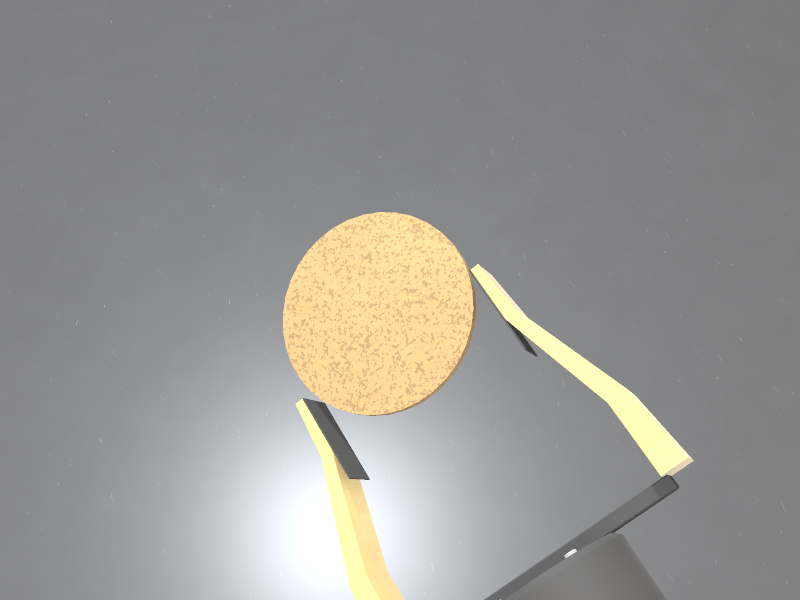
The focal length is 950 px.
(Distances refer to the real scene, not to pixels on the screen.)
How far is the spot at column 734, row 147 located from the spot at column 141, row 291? 0.95 meters
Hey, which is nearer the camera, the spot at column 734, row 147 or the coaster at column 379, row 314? the coaster at column 379, row 314
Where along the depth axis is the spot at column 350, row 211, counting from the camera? 1.46 meters
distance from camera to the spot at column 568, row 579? 0.33 meters
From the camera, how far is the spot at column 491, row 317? 1.33 meters
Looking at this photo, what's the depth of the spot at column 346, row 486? 0.40 meters
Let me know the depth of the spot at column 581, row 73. 1.62 meters
